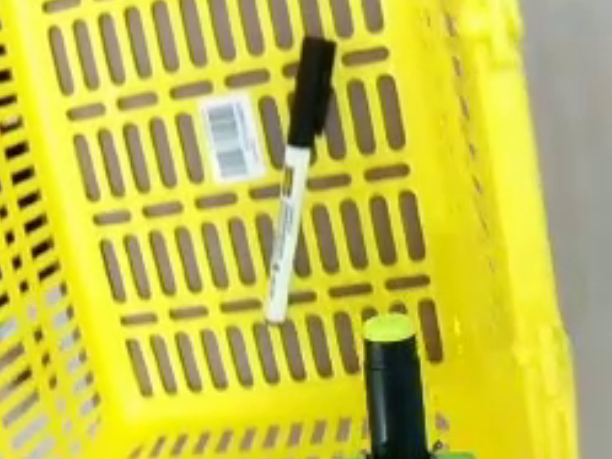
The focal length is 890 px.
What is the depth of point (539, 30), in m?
0.39
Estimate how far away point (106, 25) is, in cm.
40.4
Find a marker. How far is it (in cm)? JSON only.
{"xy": [310, 96], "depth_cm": 38.5}
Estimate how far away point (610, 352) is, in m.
0.42
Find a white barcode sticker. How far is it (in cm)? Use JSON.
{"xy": [229, 116], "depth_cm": 40.5}
